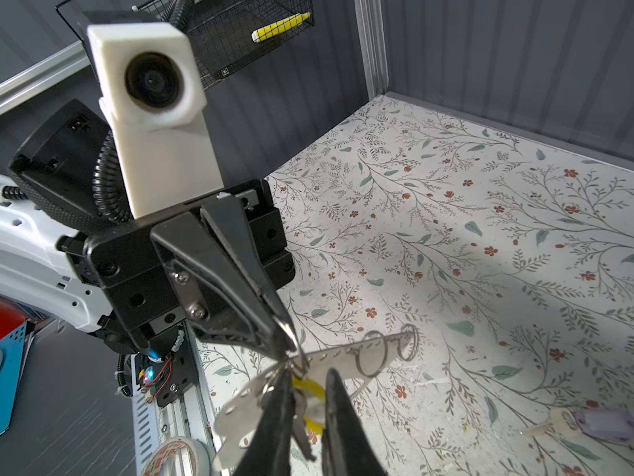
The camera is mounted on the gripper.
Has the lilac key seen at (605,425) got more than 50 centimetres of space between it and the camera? no
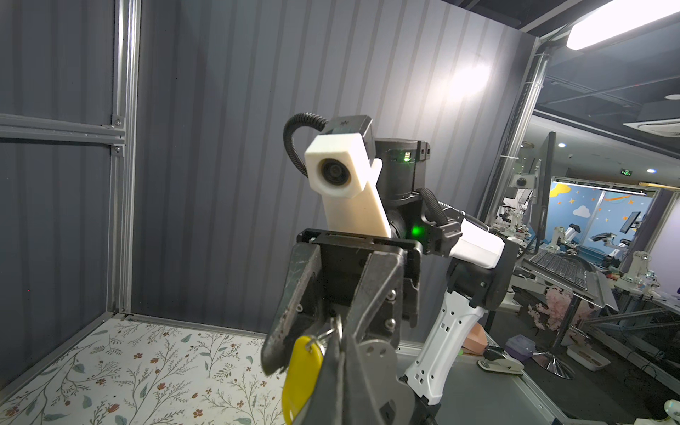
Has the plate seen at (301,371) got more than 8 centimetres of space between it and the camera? yes
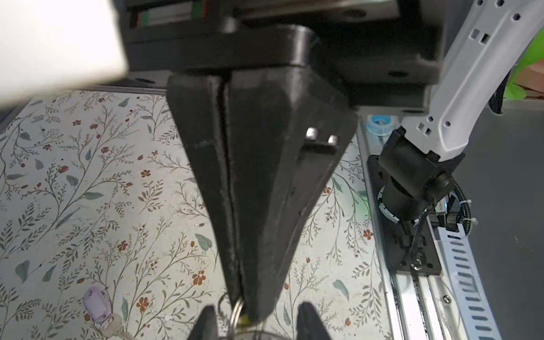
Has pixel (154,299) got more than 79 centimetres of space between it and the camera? no
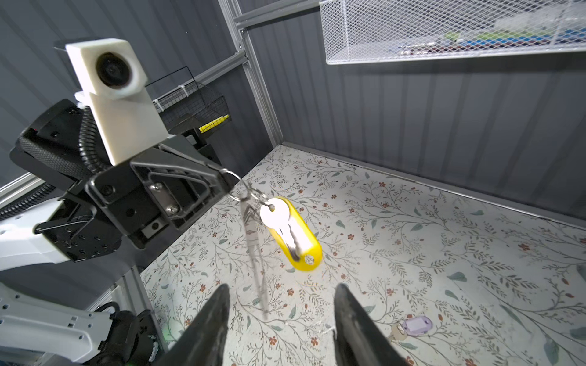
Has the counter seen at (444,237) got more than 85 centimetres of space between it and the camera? no
